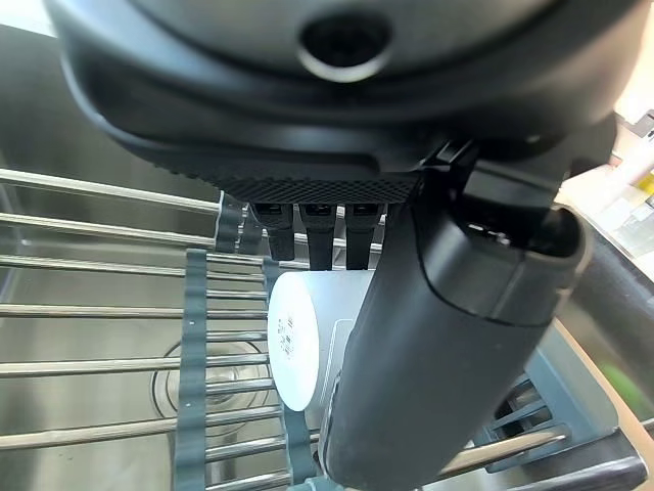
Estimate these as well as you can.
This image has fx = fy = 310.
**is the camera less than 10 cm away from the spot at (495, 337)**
Yes

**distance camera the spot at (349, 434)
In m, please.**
0.085 m

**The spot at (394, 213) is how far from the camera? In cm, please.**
8.9 cm

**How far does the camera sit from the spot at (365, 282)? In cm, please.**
12.6 cm

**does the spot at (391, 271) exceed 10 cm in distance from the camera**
No

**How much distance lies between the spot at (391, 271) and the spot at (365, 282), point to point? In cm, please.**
6.5 cm

